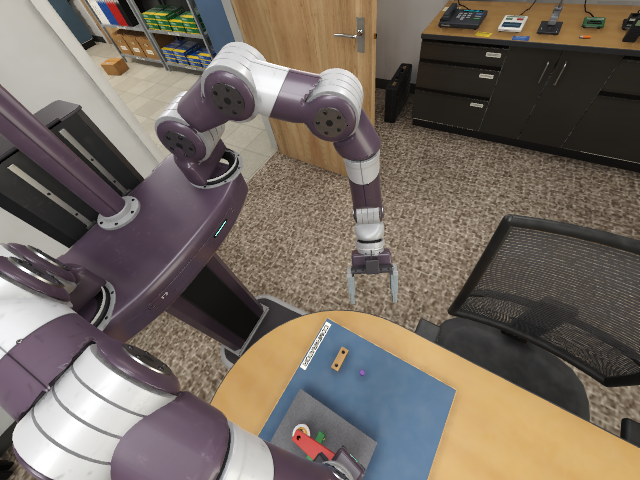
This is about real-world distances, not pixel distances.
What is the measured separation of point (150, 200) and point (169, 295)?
22.8cm

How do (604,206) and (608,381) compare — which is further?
(604,206)

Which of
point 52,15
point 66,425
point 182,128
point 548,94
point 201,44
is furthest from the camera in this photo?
point 201,44

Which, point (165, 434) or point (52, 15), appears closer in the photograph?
point (165, 434)

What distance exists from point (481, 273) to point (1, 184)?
0.999 meters

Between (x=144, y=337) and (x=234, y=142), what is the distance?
1.874 meters

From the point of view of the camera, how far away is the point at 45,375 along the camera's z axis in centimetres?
21.4

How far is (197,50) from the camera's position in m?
3.587

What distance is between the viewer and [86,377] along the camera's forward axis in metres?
0.209

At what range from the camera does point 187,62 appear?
11.751 ft

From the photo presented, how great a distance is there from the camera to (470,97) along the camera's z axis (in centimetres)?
202.2

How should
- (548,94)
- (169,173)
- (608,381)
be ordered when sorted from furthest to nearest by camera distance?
(548,94)
(608,381)
(169,173)

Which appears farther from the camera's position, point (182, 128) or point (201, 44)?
point (201, 44)

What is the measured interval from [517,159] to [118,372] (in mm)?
2593

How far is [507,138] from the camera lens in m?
2.156

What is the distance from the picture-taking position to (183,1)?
132.99 inches

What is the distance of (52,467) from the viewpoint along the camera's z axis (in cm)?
18.6

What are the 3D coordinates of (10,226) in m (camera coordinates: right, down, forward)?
(-1.307, -0.057, 1.177)

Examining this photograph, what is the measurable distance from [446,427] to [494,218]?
5.087 feet

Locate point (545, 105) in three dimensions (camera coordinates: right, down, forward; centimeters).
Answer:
(146.3, -87.3, 181.0)

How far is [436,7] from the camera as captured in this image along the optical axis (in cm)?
215.3

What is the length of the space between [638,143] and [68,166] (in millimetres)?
2721

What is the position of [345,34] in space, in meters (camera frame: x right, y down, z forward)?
(0.122, -0.985, 1.336)
